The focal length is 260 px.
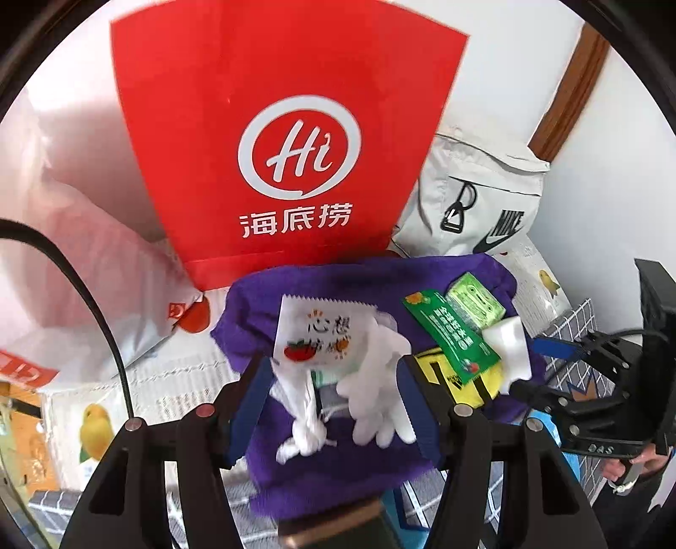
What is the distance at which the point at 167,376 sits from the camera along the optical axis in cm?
20.7

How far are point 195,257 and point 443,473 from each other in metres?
0.321

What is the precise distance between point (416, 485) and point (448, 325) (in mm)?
175

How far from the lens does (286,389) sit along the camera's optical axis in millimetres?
180

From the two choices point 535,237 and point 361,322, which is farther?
point 535,237

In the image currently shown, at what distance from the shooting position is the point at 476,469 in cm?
4.8

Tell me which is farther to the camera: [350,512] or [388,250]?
[388,250]

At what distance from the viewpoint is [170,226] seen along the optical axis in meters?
0.172

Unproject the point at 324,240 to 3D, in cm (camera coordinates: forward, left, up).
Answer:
(24.4, 0.8, 5.1)

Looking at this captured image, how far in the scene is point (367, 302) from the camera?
28.0cm

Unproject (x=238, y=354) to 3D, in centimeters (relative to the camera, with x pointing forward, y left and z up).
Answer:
(19.5, 7.7, -4.9)

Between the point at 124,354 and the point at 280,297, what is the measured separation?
0.531 ft

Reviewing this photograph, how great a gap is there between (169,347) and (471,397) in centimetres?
30.9

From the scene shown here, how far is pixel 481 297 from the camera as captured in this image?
0.285 m

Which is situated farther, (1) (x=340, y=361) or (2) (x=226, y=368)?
(2) (x=226, y=368)

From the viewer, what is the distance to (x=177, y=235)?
184 mm

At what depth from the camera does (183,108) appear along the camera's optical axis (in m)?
0.100
